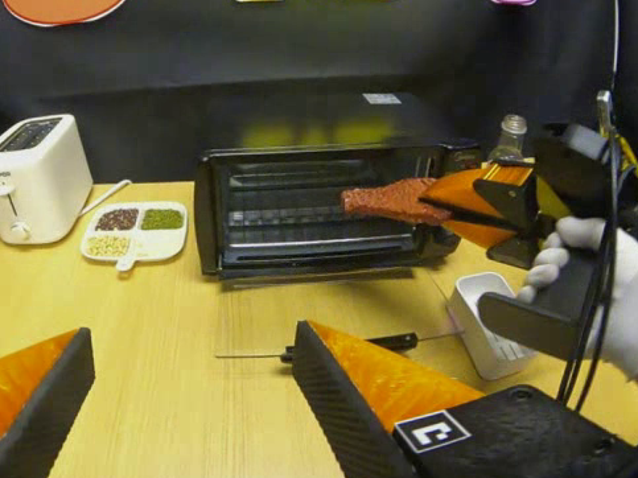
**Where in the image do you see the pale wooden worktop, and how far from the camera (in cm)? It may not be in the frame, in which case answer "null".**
(175, 452), 32cm

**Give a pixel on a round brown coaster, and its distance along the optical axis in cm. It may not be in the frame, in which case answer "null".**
null

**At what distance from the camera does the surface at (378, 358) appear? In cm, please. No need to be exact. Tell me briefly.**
From the lens, the surface at (378, 358) is about 13cm away.

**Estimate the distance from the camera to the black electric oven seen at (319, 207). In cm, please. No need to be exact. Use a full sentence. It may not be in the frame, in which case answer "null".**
The black electric oven seen at (319, 207) lies at roughly 57cm from the camera.

